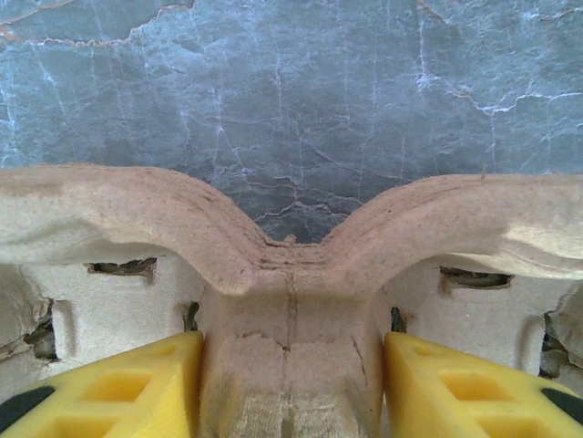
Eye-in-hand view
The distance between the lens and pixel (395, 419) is 8.2 centimetres.
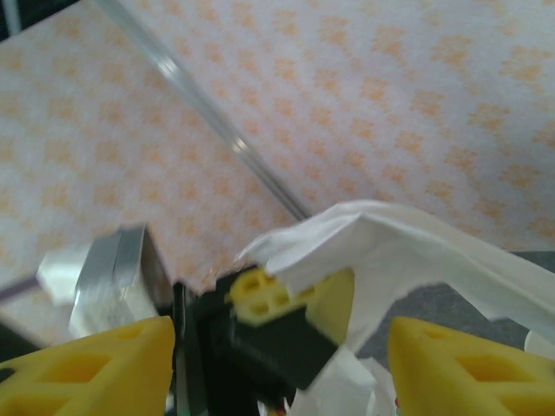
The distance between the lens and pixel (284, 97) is 73.0 centimetres.
